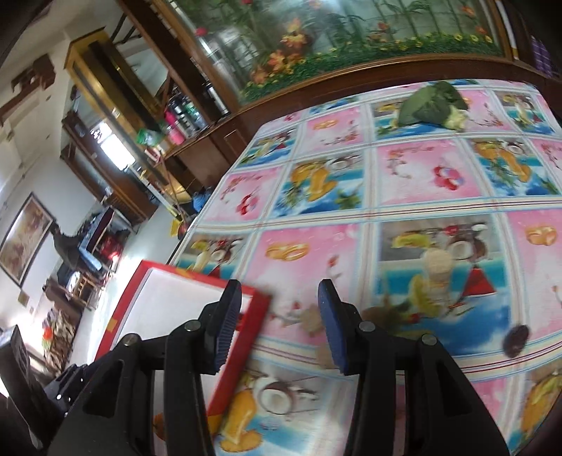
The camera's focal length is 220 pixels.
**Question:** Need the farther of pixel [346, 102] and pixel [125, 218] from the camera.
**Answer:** pixel [125, 218]

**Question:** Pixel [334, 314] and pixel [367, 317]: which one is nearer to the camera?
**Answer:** pixel [334, 314]

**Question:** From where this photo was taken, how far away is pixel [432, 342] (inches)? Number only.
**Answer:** 2.4

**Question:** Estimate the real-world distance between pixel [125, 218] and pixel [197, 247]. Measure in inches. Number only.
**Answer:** 147.9

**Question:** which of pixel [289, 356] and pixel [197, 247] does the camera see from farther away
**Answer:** pixel [197, 247]

